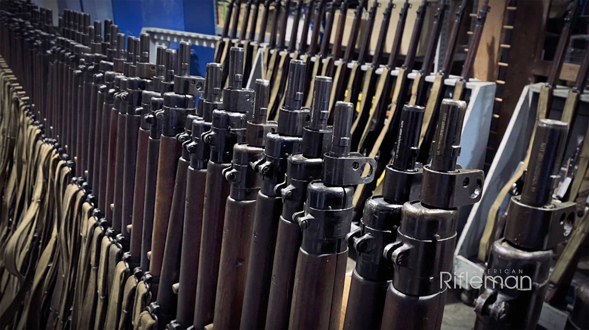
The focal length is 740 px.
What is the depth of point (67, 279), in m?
1.396
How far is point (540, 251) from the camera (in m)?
0.632
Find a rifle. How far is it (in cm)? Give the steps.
Pixel: (170, 187)
Opposite edges: (158, 324), (184, 42)
Apparent size = sqrt((184 - 158)^2 + (324 - 42)^2) = 283 px
Actual size ≈ 38.0 cm
Depth = focal length * actual size / apparent size = 740 * 38.0 / 283 = 99.4 cm
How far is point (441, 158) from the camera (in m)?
0.666
